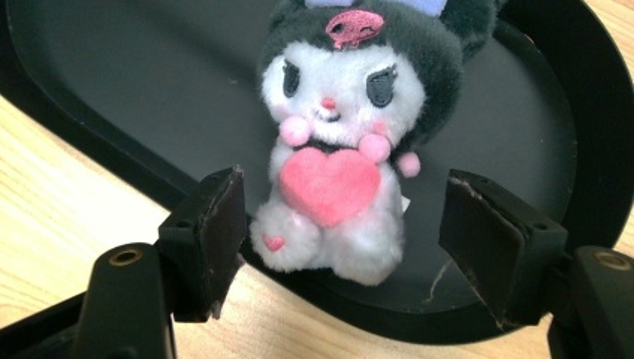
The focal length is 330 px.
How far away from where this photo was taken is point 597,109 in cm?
14.2

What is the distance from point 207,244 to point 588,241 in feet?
0.501

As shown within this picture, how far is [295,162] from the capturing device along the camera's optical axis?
10.6 centimetres

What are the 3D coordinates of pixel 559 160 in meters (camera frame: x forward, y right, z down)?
(0.150, 0.113, -0.009)

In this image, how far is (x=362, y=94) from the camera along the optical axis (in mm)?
104

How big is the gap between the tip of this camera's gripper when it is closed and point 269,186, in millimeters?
51

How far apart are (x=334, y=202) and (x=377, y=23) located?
0.190 feet

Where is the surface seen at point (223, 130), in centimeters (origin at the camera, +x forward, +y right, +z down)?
(15.4, -4.4, -2.3)

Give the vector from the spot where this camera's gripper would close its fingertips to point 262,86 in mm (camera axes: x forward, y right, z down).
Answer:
(6, -28, -40)

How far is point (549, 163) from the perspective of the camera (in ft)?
0.492

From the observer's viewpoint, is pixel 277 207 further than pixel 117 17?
No

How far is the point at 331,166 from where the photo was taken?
10.4cm

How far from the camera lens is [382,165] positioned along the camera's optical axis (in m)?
0.108

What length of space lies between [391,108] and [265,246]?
0.197 ft

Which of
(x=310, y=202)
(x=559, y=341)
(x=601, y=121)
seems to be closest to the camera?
(x=559, y=341)

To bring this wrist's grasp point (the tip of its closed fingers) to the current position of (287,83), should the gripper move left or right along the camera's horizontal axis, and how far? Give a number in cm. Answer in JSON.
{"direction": "left", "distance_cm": 1.9}

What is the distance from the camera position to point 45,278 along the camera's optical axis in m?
0.153

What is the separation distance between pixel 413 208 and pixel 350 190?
0.199 feet

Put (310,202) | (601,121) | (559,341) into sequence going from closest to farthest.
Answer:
(559,341) → (310,202) → (601,121)

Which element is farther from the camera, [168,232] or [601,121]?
[601,121]

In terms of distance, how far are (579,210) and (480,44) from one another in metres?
0.088

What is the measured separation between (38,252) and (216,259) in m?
0.136

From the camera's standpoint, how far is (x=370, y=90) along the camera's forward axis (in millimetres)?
103

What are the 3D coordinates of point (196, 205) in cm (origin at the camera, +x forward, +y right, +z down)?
(7.6, -2.8, 0.6)

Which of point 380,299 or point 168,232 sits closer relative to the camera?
point 168,232

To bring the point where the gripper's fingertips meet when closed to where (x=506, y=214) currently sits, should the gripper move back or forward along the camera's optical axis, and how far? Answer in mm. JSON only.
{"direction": "back", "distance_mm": 40}

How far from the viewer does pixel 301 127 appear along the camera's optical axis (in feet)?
0.352
